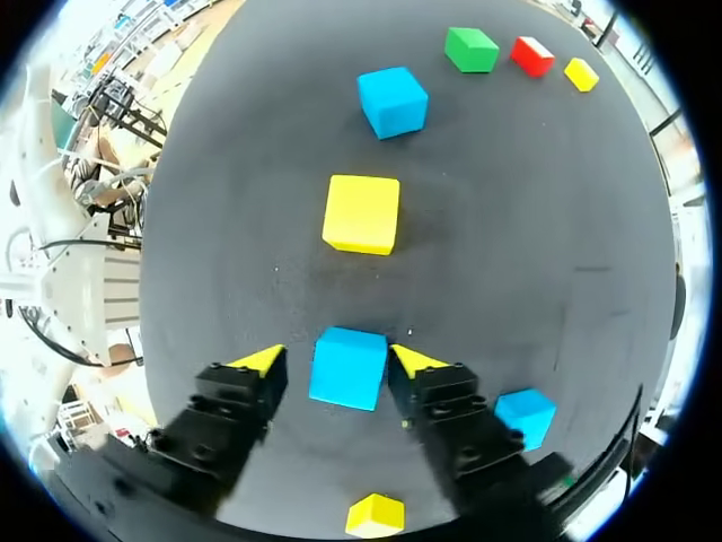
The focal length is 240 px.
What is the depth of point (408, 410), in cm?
7.7
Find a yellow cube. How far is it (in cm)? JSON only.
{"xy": [362, 206], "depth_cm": 9.7}
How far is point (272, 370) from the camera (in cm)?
8.8
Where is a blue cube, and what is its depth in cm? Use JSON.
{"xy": [350, 358], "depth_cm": 9.4}
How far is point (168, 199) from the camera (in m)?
0.156
